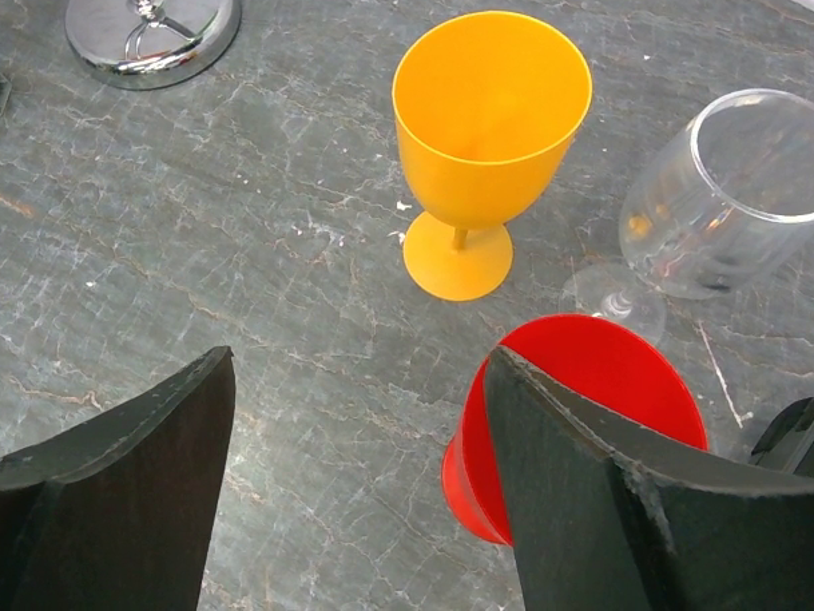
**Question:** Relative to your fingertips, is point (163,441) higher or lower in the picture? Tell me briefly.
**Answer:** In the picture, point (163,441) appears lower than the fingertips.

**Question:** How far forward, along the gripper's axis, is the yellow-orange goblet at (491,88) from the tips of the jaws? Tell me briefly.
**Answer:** About 18.6 centimeters along the axis.

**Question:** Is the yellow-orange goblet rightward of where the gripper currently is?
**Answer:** Yes.

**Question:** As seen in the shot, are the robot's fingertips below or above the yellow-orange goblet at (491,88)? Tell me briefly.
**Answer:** In the shot, the robot's fingertips are below the yellow-orange goblet at (491,88).

